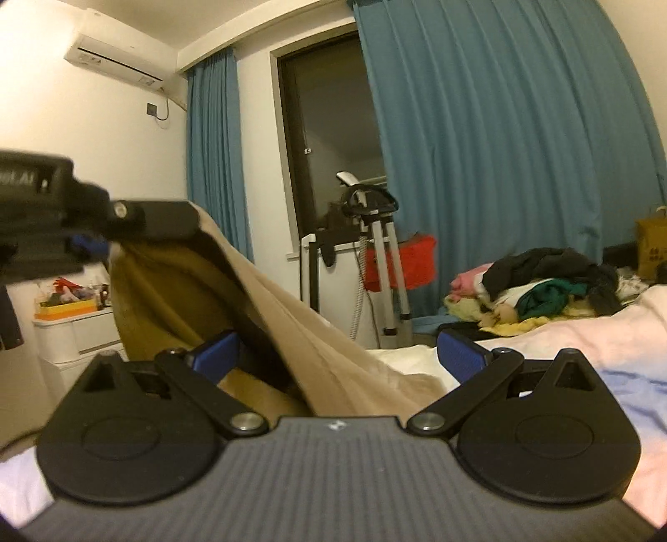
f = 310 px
[request] the camera and point (367,259) more than 1.6 ft apart?
[A] Yes [B] No
[reply] A
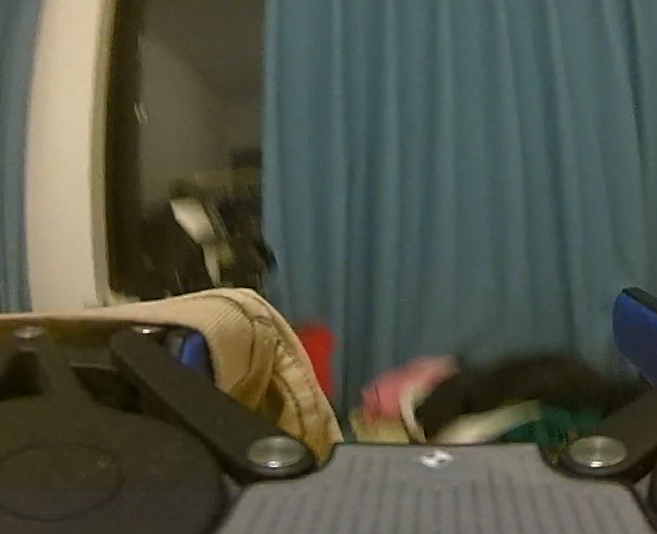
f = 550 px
[request] the camera and point (46,301) more than 12 ft apart?
[A] No [B] Yes
[reply] A
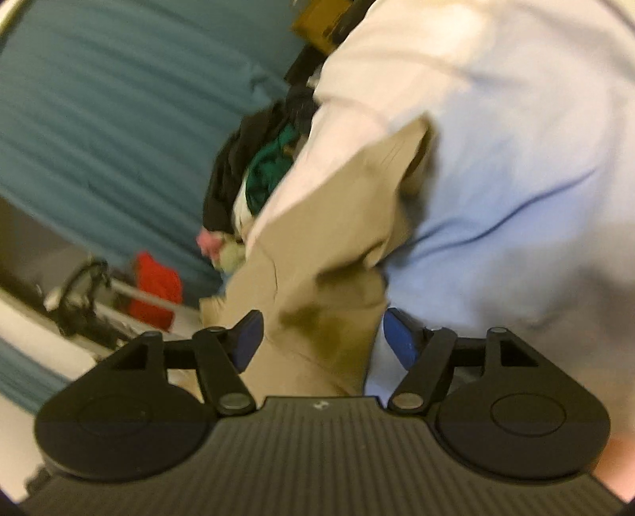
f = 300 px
[request] the camera and point (222,134) more than 1.7 ft apart?
[A] No [B] Yes
[reply] B
